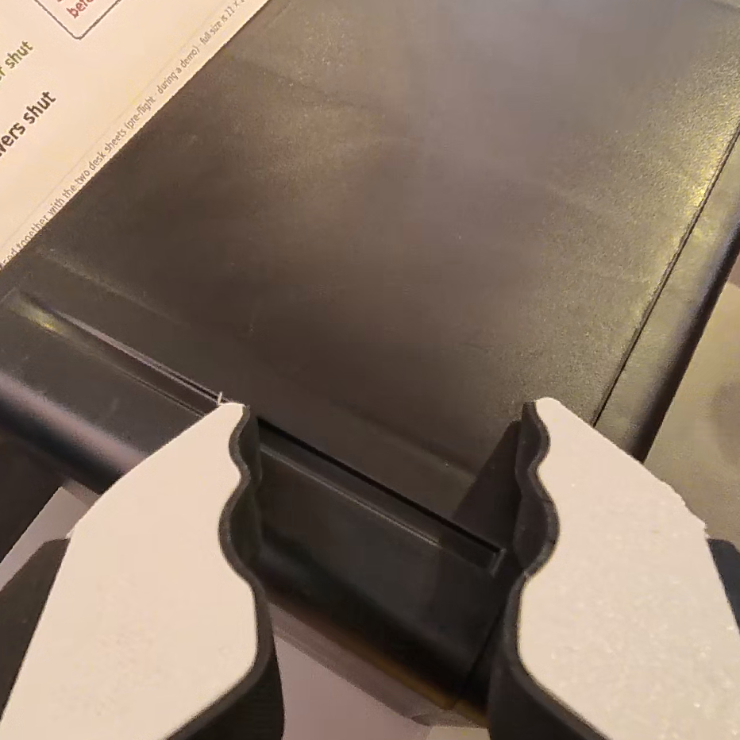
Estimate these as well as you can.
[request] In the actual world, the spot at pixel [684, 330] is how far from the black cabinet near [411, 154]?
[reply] 0.086 meters
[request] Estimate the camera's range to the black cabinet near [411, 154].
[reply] 0.186 meters
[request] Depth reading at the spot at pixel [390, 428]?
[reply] 0.143 meters
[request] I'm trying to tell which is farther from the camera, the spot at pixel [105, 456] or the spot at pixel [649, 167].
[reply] the spot at pixel [649, 167]
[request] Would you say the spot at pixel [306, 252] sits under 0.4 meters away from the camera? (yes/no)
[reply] yes
